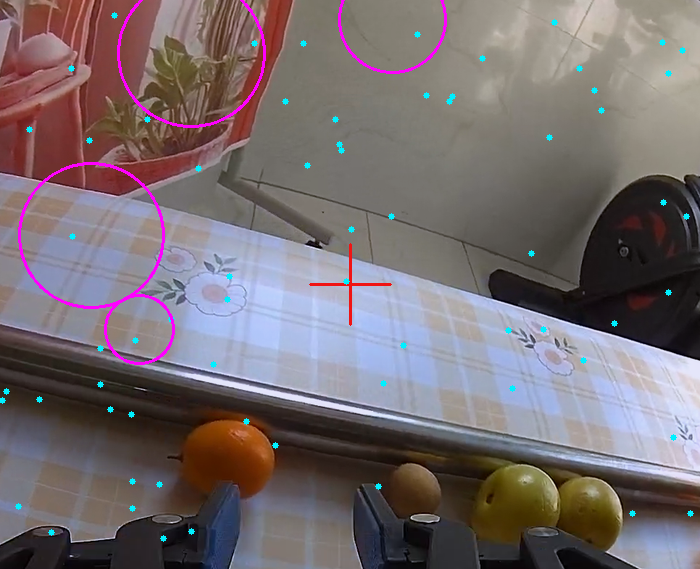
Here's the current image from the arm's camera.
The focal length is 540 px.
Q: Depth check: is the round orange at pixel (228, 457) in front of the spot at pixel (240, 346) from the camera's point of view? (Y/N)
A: Y.
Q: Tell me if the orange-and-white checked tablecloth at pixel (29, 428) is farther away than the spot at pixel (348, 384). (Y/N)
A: N.
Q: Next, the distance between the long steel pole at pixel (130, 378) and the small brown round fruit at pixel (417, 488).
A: About 5.7 inches.
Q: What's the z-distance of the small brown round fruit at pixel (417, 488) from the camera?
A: About 9.7 inches.
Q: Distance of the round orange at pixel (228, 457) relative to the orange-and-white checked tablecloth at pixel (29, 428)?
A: About 3.9 inches.
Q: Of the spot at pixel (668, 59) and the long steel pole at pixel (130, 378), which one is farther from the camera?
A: The spot at pixel (668, 59).
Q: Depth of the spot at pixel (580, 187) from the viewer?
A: About 57.1 inches.
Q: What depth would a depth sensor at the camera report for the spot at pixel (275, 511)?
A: About 9.1 inches.
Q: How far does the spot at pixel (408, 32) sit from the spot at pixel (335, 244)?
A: About 21.4 inches.
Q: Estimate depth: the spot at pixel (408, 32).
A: About 45.9 inches.
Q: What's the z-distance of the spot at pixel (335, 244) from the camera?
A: About 51.3 inches.
